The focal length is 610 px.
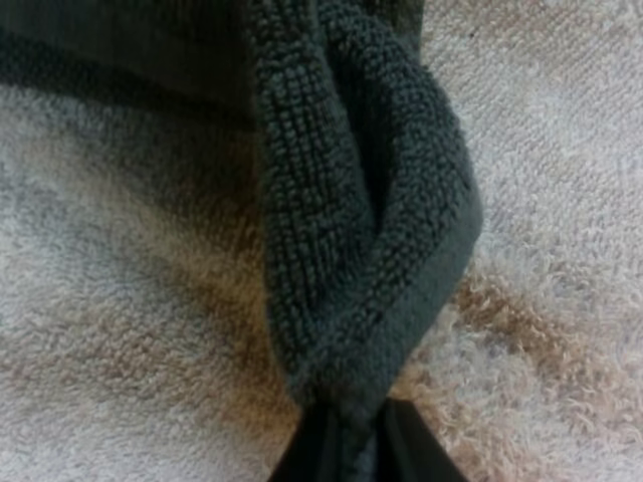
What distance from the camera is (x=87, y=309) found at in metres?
0.161

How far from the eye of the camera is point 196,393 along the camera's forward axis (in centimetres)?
17.1

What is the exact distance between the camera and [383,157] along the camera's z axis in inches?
5.01

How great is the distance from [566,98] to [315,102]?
8.8 centimetres

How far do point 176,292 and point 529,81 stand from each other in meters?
0.114

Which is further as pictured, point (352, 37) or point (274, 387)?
point (274, 387)

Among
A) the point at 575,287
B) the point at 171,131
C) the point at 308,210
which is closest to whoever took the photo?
the point at 308,210

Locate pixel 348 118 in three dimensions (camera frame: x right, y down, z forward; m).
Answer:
(0.004, -0.028, 0.130)

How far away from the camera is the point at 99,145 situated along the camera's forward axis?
0.488 ft

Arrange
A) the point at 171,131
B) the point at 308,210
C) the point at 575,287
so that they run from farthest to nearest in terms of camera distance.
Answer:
the point at 575,287, the point at 171,131, the point at 308,210

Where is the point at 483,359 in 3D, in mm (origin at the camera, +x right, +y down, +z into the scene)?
(47, 33, 186)

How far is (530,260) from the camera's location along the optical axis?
184 mm

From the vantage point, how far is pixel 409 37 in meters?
0.153

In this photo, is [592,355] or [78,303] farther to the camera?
[592,355]

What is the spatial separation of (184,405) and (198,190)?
61 millimetres

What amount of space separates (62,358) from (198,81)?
81 millimetres

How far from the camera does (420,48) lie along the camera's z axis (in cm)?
16.0

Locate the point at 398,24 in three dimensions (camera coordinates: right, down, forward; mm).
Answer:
(17, -55, 150)

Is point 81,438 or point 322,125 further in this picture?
point 81,438

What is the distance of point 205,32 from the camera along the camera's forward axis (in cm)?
13.6

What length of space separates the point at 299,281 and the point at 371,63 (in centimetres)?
4.8

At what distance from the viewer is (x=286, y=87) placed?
0.124 metres
